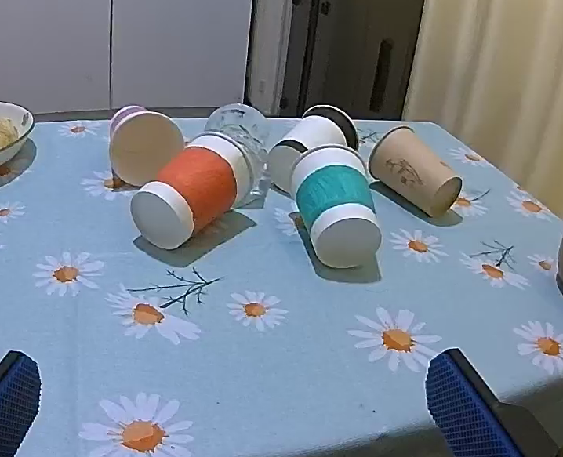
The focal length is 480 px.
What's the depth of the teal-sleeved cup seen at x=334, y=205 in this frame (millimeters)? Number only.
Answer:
378
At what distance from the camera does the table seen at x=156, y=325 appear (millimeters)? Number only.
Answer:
312
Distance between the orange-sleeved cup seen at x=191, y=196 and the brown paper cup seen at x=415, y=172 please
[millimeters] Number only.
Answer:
238
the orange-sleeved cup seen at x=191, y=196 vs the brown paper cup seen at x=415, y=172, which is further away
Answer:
brown paper cup
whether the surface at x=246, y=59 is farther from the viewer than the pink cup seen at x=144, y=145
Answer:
yes
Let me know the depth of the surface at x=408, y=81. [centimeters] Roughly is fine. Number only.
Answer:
141
